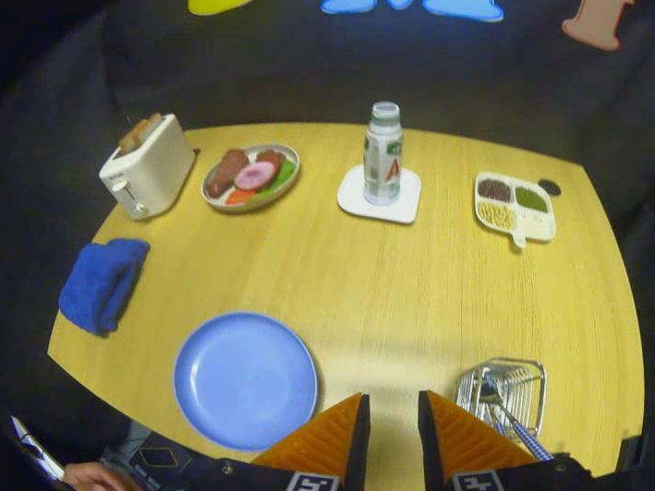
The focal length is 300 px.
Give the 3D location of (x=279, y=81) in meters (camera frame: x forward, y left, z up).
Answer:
(0.677, 0.152, 0.489)

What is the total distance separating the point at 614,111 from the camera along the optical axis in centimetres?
38.2

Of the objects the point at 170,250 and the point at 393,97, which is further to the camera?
the point at 393,97

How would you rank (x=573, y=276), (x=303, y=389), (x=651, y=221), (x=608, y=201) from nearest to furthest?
(x=303, y=389), (x=573, y=276), (x=651, y=221), (x=608, y=201)

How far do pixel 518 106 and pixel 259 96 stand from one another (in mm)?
655

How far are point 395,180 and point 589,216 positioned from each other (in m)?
0.43

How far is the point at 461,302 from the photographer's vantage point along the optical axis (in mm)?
384

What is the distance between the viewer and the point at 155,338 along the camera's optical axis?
417 millimetres

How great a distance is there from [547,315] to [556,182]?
39.9cm

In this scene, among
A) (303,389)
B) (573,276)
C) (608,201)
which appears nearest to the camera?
(303,389)

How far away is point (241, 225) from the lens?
543 mm

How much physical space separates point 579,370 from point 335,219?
0.48m

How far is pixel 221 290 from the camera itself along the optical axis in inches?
18.00

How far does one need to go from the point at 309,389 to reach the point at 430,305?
206mm

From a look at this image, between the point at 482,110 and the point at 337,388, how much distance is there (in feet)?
2.31

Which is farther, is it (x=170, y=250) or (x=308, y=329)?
(x=170, y=250)

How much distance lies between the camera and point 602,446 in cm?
18.9

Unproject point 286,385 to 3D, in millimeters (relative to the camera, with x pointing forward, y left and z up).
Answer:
(342, 60, -197)

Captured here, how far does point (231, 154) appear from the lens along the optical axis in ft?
2.07

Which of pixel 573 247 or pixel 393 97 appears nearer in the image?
pixel 573 247

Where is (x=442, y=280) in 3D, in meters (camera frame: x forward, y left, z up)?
(0.412, -0.164, -0.056)

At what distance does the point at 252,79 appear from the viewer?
2.258 ft

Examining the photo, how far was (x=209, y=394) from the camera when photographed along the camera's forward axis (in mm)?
341
